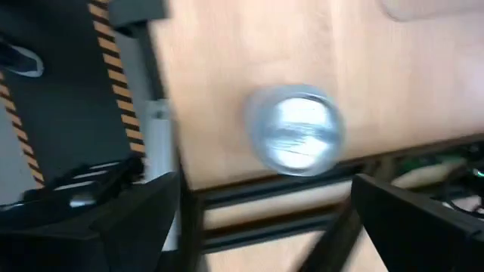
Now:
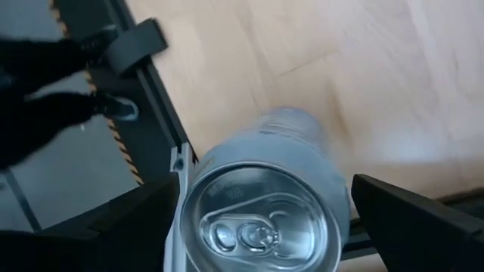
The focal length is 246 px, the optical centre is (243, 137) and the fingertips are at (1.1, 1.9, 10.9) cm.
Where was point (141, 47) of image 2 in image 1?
[140, 12]
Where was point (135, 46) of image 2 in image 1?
[134, 9]
